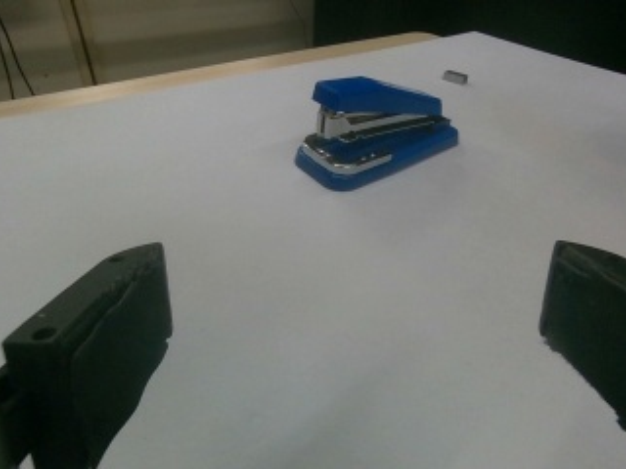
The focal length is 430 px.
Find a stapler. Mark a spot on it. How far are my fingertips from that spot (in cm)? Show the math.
Where the fingertips would meet: pixel (347, 262), depth ≈ 11.4 cm
Stapler: pixel (384, 129), depth ≈ 30.2 cm
Forward = object depth − fingertip depth = 30.2 − 11.4 = 18.8 cm
Right of the fingertips ≈ 4.2 cm
Down from the fingertips ≈ -8.2 cm
Distance = √(forward² + right² + down²) = √(18.8² + 4.2² + (-8.2)²) = 20.9 cm
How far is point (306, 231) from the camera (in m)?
0.250
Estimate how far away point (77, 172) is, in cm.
28.5
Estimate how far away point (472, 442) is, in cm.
15.9
